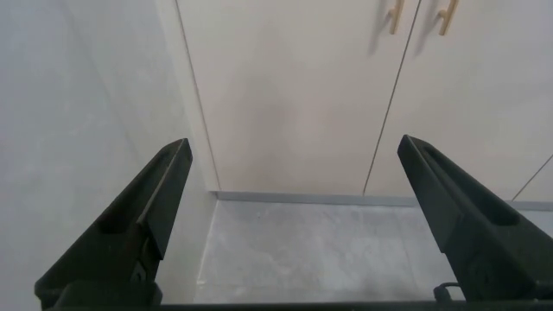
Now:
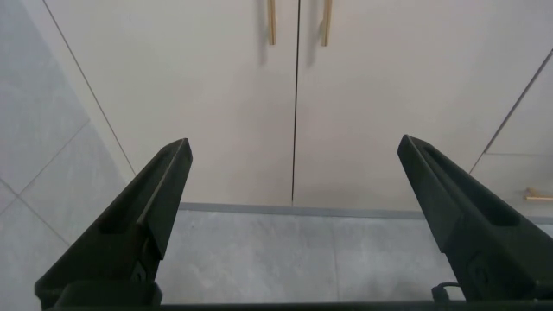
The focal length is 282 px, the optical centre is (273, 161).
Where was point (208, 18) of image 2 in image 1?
[331, 6]
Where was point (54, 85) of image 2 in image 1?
[164, 71]
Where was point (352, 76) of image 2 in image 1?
[454, 65]
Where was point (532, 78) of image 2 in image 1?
out of view
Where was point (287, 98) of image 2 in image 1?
[387, 86]
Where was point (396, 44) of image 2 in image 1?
[505, 33]
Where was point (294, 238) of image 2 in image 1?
[360, 228]
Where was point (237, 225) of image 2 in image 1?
[301, 216]
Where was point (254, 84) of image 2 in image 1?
[358, 72]
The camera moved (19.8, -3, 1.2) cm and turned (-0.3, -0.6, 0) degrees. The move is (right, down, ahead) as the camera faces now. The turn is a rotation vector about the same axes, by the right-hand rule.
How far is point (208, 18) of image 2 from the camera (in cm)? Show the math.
Match in image 1: (331, 6)
Lens distortion: small
Corrected for the turn = (331, 6) rotated by (0.3, 0.6, 0) degrees = (334, 4)
Disparity in x = 334 - 208 = 126 px
Pixels from centre = 334 - 273 = 61 px
Depth = (focal length × move right - pixels from centre × move ahead) / disparity = (282 × 19.8 - 61 × 1.2) / 126 = (5583.6 - 73.2) / 126 = 5510.4 / 126 = 43.7 cm
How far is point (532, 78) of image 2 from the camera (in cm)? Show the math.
Match in image 1: out of view, so can't triangulate
Estimated depth ≈ 46.9 cm
